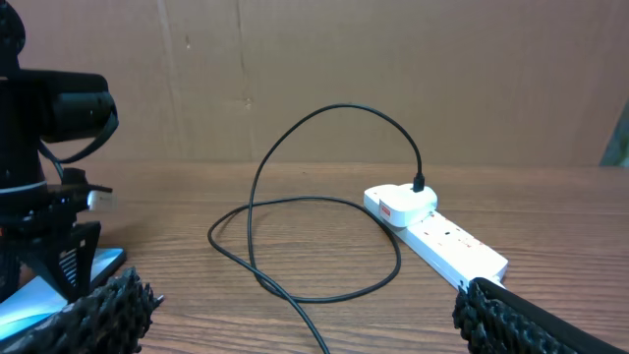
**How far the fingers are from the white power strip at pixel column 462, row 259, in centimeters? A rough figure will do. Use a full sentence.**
The distance separating the white power strip at pixel column 462, row 259 from the fingertips is 29 centimeters.

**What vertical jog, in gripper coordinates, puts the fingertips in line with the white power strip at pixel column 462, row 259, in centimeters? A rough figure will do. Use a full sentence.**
The up/down offset of the white power strip at pixel column 462, row 259 from the tool axis, in the tool frame, is 15 centimeters down.

